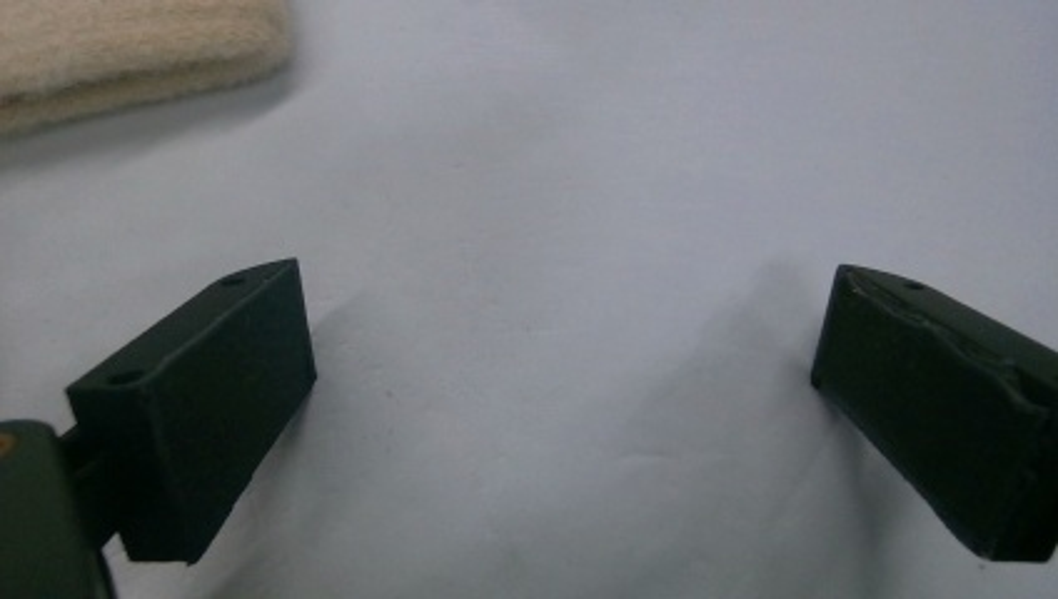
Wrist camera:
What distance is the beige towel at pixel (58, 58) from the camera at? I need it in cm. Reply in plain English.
The distance between the lens and the beige towel at pixel (58, 58) is 10.2 cm.
